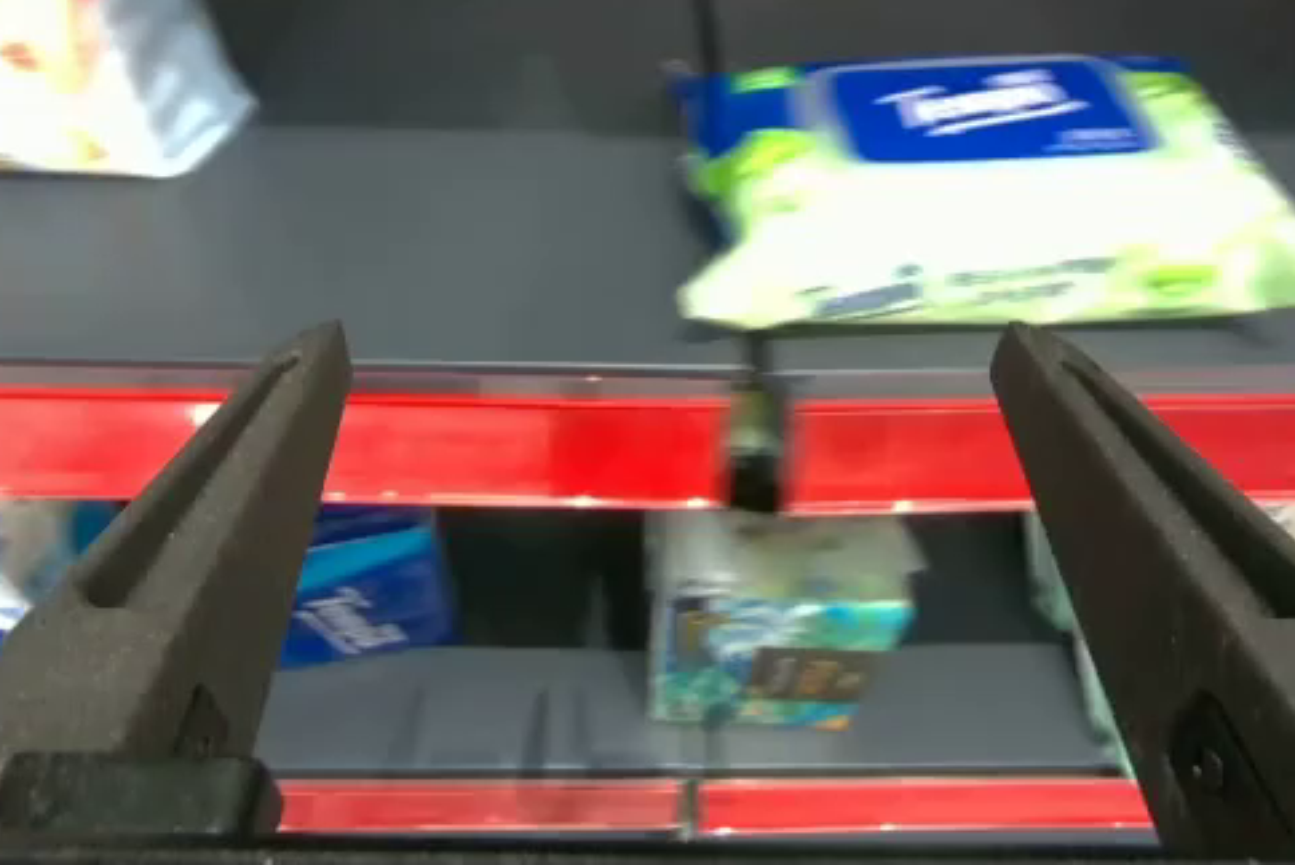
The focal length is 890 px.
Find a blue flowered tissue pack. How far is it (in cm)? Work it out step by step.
Location: (782, 595)
Edges: (654, 616), (908, 624)
Size in pixels = √((908 − 654)² + (624 − 616)²) = 254 px
Actual size ≈ 14.0 cm
Distance from the camera = focal length × actual size ÷ size in pixels = 890 × 14.0 ÷ 254 = 49.1 cm
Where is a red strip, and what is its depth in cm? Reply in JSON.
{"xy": [766, 807], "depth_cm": 61.0}
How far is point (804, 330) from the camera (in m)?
0.300
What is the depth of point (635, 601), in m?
0.687
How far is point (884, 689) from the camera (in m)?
0.651
